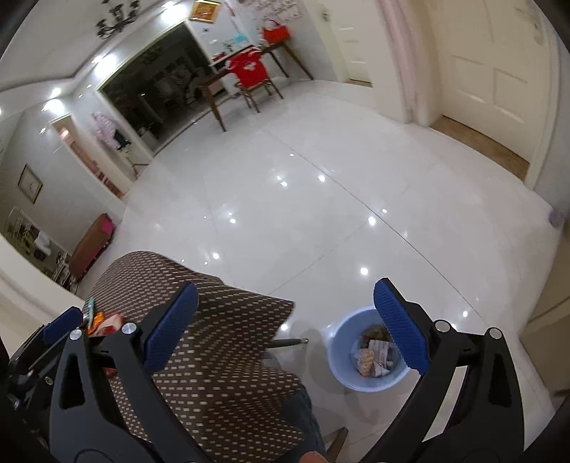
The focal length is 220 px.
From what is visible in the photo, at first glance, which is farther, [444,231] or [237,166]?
[237,166]

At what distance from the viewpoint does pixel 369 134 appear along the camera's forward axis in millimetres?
1391

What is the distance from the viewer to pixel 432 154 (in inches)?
41.55

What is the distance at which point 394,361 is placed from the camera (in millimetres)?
564

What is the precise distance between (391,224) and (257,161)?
3.934 ft

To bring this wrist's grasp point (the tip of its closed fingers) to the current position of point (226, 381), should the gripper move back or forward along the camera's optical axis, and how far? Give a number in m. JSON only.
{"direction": "forward", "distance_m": 0.059}

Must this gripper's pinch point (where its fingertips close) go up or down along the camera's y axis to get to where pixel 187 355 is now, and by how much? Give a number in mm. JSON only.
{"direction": "down", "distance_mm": 111}

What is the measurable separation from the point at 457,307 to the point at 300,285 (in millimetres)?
694

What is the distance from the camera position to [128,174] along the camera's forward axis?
3.464 metres

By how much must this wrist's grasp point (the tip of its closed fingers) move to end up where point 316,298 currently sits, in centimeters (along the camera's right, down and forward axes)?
(13.1, 28.9, 76.4)

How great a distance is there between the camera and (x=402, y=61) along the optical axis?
91.4 centimetres

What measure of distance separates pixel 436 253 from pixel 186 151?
10.422 feet

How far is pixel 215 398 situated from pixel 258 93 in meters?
3.638

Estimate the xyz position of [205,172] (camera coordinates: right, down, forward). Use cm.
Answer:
(-80.8, -49.3, 207.9)

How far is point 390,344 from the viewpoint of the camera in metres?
0.601

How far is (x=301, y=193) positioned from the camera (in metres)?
1.313

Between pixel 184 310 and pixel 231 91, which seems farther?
pixel 231 91

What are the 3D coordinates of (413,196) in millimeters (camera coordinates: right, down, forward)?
(641, -130, 969)

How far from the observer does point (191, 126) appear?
3.712 m

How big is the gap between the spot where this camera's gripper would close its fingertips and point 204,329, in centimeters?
17.5

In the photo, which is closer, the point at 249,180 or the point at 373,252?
the point at 373,252

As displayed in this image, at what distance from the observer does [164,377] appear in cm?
17.0

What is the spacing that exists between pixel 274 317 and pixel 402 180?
104.3 centimetres

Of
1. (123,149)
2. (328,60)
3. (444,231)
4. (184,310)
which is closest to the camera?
(184,310)

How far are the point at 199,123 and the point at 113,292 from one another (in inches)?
156.18

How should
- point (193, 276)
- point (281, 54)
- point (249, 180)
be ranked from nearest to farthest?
point (193, 276) < point (249, 180) < point (281, 54)

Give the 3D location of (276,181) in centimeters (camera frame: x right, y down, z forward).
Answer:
(-6.0, -27.5, 148.3)
